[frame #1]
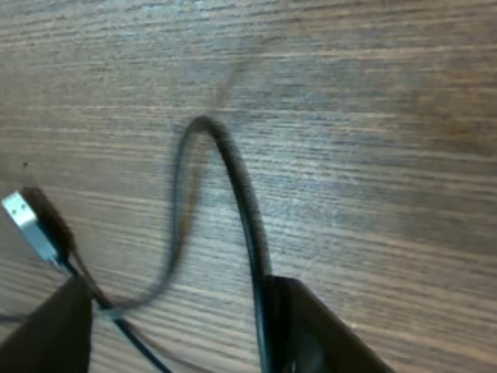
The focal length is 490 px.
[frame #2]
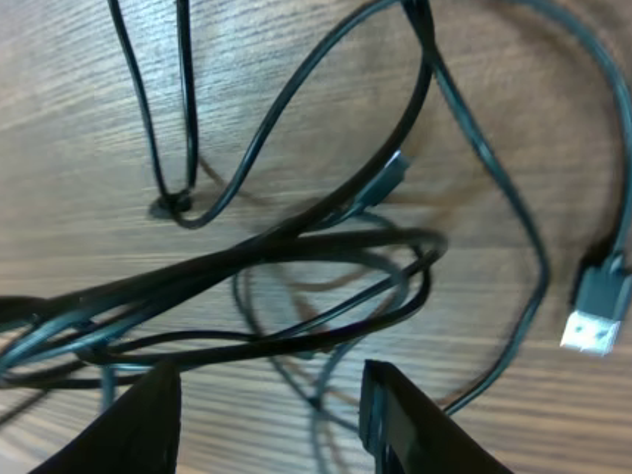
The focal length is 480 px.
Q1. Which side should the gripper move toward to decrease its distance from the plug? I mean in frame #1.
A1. left

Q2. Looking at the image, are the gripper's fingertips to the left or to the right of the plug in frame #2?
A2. left

